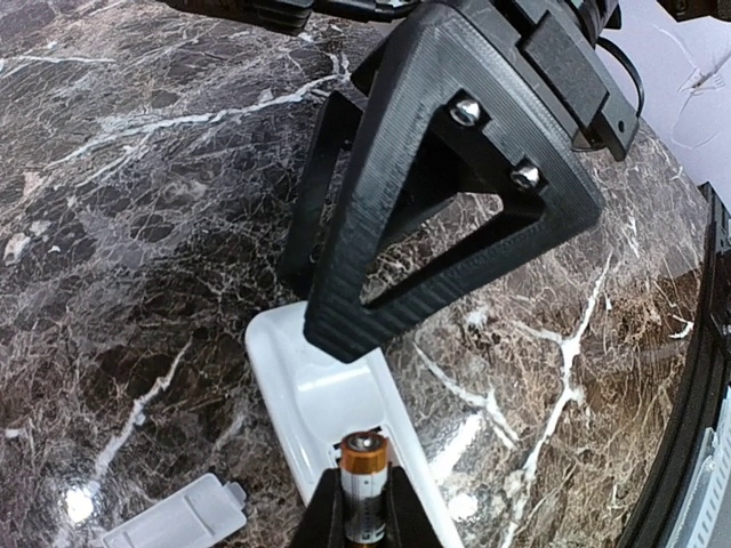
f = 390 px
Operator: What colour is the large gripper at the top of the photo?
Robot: Black
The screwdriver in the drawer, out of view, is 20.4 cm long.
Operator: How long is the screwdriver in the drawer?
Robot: 20.4 cm
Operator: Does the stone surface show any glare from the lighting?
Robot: Yes, there are bright reflections of light on the shiny surface.
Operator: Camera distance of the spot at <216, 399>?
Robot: 13.9cm
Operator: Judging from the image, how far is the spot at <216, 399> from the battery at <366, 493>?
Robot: 8.4cm
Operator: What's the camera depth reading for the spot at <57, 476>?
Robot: 10.6cm
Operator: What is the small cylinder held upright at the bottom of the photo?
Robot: A battery
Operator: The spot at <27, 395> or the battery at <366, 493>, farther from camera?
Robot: the spot at <27, 395>
